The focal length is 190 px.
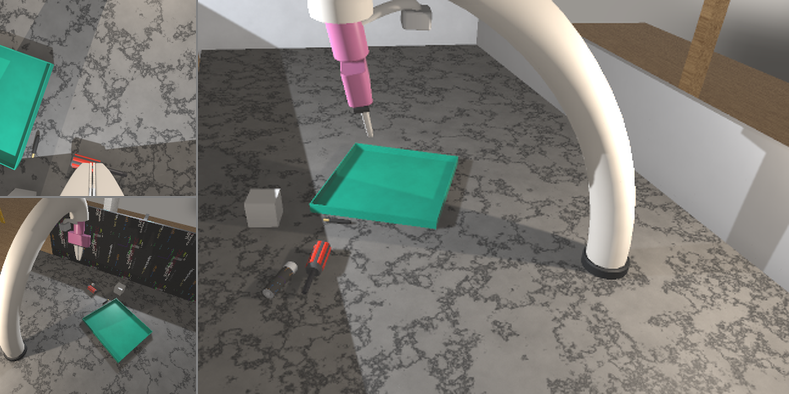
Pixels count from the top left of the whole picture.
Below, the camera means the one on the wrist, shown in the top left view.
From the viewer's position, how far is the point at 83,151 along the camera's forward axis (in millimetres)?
431

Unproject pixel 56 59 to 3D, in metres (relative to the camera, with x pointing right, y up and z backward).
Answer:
(-0.093, 0.087, -0.432)

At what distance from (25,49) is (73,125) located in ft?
0.681

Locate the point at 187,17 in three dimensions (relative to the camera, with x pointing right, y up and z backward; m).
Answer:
(0.182, 0.165, -0.407)

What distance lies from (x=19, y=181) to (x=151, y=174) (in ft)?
0.997

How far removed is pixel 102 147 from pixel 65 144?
0.085 meters

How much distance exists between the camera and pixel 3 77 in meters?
0.441

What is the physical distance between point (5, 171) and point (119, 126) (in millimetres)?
290

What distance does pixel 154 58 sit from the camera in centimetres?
41.4

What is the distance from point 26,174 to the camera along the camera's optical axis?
1.457 ft

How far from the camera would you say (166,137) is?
1.362 feet

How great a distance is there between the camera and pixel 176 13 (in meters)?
0.408

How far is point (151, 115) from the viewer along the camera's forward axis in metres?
0.417

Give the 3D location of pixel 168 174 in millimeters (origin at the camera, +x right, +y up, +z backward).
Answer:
(149, -161, -417)

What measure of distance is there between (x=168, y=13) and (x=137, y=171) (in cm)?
34.1

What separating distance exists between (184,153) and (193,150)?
19 mm

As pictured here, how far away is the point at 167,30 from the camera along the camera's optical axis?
1.346ft

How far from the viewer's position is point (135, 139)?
421 millimetres
